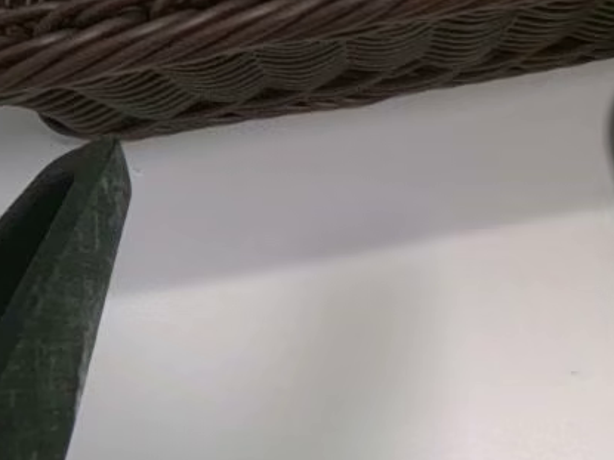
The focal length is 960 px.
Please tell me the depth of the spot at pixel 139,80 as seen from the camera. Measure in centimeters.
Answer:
23.2
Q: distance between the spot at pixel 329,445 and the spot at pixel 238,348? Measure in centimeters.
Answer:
3.7
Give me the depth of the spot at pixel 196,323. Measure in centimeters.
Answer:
27.1
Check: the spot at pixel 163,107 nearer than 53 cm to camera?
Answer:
Yes.
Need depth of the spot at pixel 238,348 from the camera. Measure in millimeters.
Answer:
266
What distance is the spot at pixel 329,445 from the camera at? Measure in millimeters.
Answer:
252
